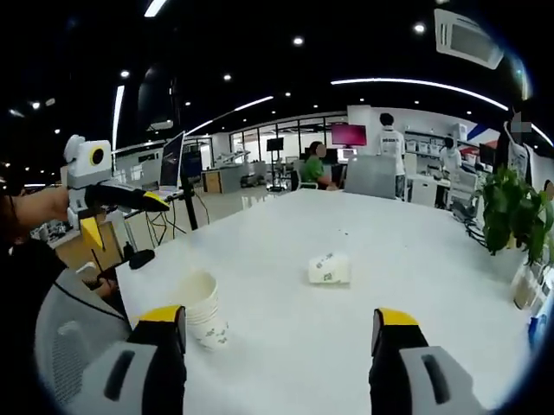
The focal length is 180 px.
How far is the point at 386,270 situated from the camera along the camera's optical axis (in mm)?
361

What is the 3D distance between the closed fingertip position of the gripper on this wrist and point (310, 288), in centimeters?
23.4

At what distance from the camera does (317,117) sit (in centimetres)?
497.8

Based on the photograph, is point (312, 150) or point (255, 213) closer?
point (255, 213)

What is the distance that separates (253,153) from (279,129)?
1.198 m

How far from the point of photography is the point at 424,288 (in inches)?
10.89

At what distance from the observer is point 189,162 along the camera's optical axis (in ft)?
16.126

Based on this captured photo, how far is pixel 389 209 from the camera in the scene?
0.764 meters

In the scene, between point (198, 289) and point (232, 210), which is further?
point (232, 210)

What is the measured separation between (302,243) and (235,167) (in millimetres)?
5015

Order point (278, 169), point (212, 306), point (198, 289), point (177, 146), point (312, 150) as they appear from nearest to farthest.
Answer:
1. point (212, 306)
2. point (198, 289)
3. point (177, 146)
4. point (312, 150)
5. point (278, 169)

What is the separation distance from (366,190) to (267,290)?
1392mm

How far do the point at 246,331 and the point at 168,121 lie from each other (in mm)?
5574

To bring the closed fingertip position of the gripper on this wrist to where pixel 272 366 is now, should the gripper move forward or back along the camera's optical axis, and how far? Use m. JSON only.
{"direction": "forward", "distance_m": 0.062}

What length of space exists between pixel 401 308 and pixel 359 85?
4648 millimetres

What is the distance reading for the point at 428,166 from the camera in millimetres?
3355

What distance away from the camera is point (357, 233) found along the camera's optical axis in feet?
1.829

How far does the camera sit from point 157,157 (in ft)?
15.154

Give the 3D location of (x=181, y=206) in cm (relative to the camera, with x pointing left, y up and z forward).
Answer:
(237.1, 38.8, 401.3)

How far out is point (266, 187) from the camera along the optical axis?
525.9 cm

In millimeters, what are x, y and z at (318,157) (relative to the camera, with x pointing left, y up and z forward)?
(-583, 941, 2508)

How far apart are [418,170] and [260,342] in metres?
5.129

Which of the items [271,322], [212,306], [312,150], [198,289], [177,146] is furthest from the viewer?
[312,150]

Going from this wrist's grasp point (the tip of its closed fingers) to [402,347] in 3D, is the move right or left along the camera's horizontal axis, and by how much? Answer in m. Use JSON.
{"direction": "right", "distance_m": 0.046}

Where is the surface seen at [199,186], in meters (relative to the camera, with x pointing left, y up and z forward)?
(2.471, 1.124, 5.283)

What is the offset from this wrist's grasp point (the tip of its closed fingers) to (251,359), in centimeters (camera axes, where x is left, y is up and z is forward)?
(4.9, -13.8, 7.3)
